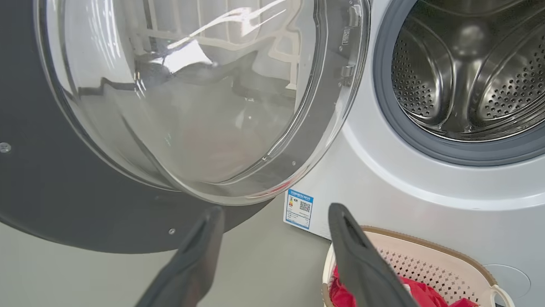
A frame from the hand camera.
When the spot at pixel (371, 273) and the spot at pixel (539, 275) are compared by distance to the camera, the closer is the spot at pixel (371, 273).
The distance between the lens and the spot at pixel (451, 286) is 0.47 meters.
The depth of the spot at pixel (274, 293) is 0.52 meters.
Relative to the camera, the spot at pixel (381, 169) sits at a depth of 0.49 meters.
The camera sees the spot at pixel (288, 289) at a depth of 0.53 meters.
